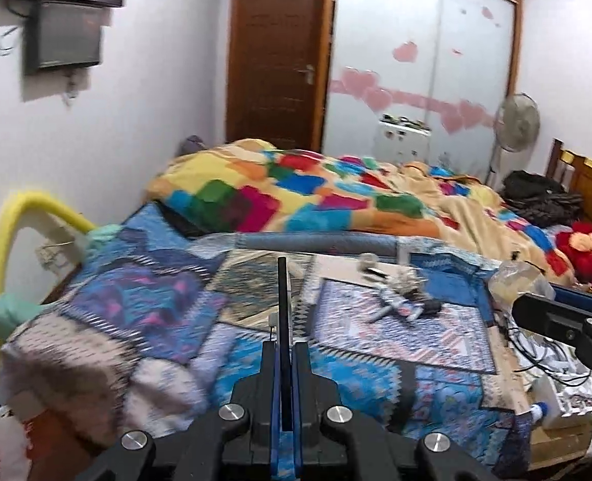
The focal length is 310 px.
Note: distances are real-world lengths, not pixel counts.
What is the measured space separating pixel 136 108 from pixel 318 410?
184.7 centimetres

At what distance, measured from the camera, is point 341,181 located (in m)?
1.04

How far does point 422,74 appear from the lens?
194.3 centimetres

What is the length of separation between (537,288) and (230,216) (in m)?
0.76

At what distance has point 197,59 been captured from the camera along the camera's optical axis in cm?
212.8

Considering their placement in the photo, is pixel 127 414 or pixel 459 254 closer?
pixel 127 414

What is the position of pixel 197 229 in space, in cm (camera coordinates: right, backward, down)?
(-27.3, -84.1, -3.4)

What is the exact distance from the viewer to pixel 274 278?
0.58m

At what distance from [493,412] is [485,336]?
0.489 ft

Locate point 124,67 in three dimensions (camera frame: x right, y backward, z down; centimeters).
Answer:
(-87.2, -127.8, -93.5)

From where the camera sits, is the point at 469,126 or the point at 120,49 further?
the point at 469,126

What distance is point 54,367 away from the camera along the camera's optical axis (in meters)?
0.32

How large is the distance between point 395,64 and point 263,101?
1.28 meters

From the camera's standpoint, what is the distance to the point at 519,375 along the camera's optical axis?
467 mm

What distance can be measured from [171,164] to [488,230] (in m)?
1.02

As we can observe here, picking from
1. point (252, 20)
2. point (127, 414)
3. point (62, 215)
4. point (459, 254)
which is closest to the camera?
point (127, 414)

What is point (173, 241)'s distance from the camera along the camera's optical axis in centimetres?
80.8

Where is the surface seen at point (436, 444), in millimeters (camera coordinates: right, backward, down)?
(34, -58, 48)

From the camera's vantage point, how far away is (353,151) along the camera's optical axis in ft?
7.43

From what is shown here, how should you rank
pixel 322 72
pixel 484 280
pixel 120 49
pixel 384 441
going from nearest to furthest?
1. pixel 384 441
2. pixel 484 280
3. pixel 120 49
4. pixel 322 72

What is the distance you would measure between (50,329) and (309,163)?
3.225 ft

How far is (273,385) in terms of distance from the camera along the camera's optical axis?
0.09 meters

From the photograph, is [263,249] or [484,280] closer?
[484,280]
